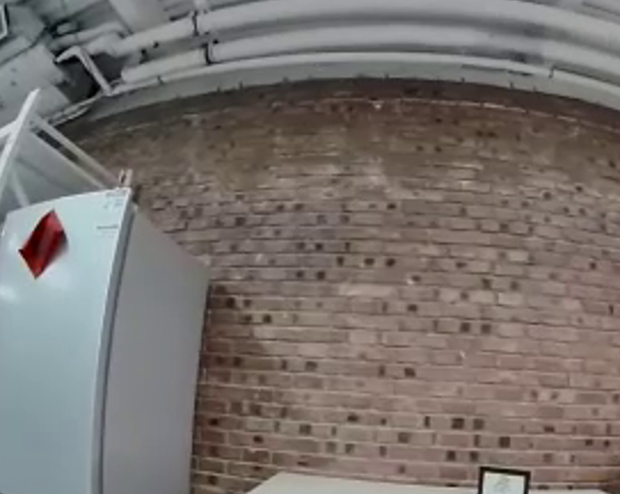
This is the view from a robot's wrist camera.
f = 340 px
distance from camera to the spot at x=618, y=298 (centimeters) = 113.7
depth to the spot at x=328, y=380 (centimeters) = 119.2
farther one between the spot at x=515, y=463 and the spot at x=577, y=348 = spot at x=577, y=348
farther target (the spot at x=83, y=271, the spot at x=458, y=284) = spot at x=458, y=284
the spot at x=209, y=408 distance from lens (centimeters) = 123.3
the spot at x=577, y=348 ↔ the spot at x=209, y=408 distance (centimeters) = 148.6
